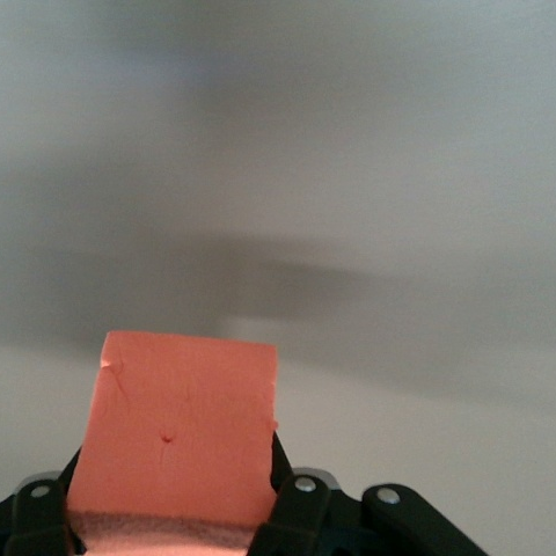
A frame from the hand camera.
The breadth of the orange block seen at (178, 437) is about 5.1 centimeters.
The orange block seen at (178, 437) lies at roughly 12.4 centimeters from the camera.
